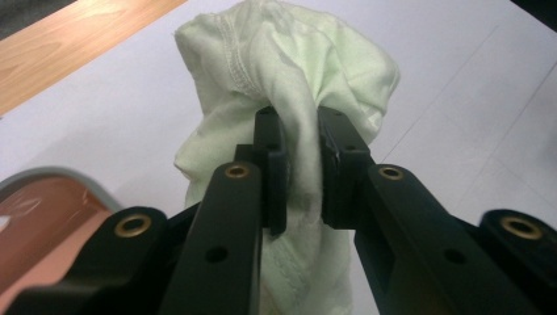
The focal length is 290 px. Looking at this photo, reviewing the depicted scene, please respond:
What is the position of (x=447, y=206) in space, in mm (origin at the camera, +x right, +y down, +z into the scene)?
(183, 53, 307)

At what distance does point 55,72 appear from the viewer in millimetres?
291

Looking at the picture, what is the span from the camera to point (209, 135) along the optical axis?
118 mm

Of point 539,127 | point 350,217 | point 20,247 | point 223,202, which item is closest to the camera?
point 223,202

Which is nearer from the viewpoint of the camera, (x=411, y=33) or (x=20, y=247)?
(x=20, y=247)

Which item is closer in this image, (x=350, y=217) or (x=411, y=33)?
(x=350, y=217)

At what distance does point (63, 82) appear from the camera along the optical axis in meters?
0.29

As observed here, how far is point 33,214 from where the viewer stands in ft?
0.68

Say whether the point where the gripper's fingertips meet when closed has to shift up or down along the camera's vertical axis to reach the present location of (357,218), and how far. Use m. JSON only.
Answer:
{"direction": "down", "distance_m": 0.023}

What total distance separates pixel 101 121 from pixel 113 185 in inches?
2.68

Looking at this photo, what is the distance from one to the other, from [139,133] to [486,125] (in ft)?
1.32

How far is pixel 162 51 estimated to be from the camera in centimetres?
31.7

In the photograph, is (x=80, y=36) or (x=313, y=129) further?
(x=80, y=36)

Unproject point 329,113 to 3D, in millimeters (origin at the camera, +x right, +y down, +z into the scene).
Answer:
(18, -16, 105)

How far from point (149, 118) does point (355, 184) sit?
0.26 metres

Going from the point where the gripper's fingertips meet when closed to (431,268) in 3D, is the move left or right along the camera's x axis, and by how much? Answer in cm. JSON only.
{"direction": "right", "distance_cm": 2.3}

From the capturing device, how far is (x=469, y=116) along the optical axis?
13.80 inches

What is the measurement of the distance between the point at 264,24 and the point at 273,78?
23 millimetres

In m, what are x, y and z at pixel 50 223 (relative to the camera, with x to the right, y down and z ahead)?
(-0.182, 0.053, 0.225)

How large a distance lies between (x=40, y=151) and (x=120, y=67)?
112 millimetres

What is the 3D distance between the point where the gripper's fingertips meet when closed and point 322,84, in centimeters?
2.6

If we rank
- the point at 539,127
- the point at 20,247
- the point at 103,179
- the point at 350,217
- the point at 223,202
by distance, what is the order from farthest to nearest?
1. the point at 539,127
2. the point at 103,179
3. the point at 20,247
4. the point at 350,217
5. the point at 223,202

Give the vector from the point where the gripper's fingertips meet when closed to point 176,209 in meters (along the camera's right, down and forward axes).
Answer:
(-0.100, 0.053, 0.158)

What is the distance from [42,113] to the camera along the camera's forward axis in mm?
274

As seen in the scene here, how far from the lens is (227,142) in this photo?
11.4 centimetres

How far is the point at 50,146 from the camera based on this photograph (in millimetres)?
266

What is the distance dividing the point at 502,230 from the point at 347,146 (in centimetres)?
4.1
